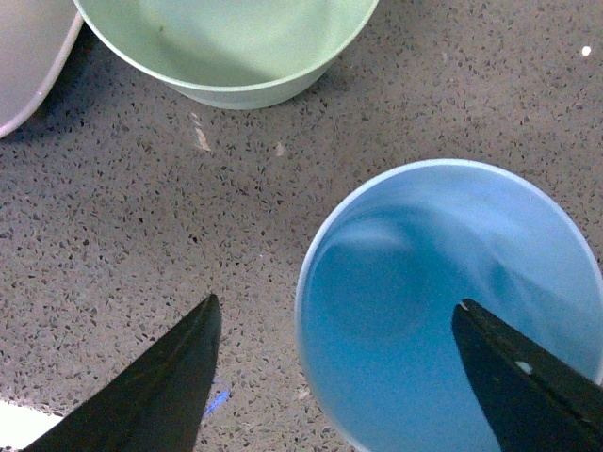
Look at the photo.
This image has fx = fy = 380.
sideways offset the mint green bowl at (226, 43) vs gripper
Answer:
44 mm to the left.
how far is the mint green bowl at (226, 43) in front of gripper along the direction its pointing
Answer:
121 mm.
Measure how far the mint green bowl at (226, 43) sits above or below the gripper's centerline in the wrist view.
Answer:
58 mm up.
